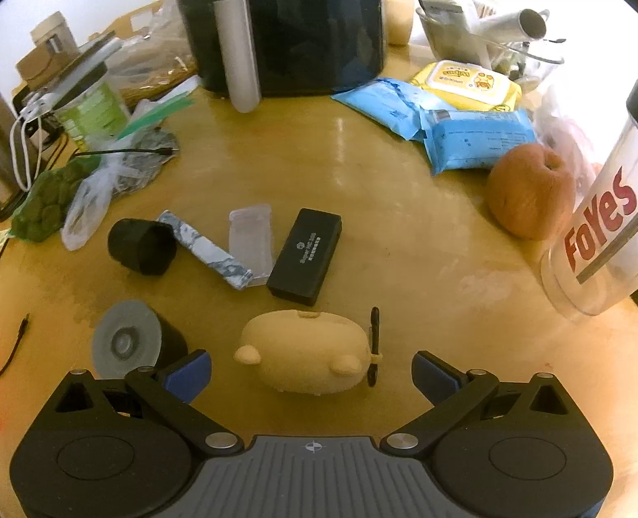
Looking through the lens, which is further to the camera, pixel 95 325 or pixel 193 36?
pixel 193 36

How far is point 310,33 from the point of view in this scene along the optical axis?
269 mm

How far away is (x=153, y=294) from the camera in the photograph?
0.217 m

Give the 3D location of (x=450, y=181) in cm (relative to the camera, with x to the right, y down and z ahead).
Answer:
(11.8, -7.1, 25.5)

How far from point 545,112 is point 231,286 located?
362mm

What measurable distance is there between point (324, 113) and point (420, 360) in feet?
0.948

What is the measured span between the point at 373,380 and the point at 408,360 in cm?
3.1

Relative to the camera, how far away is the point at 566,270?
166 millimetres

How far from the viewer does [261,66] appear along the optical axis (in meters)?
0.304

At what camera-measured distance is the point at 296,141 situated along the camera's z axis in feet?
0.969

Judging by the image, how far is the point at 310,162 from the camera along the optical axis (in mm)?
277

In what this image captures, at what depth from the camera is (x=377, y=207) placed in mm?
243

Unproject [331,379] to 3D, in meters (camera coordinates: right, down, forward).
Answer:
(0.006, 0.056, 0.135)

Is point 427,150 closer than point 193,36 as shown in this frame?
Yes

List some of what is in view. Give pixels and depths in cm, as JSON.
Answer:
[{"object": "tan pig-shaped toy", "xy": [305, 355], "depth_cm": 13.5}]

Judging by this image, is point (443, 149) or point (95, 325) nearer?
point (95, 325)

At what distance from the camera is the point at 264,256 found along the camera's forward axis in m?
0.216

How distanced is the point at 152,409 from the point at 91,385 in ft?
0.075
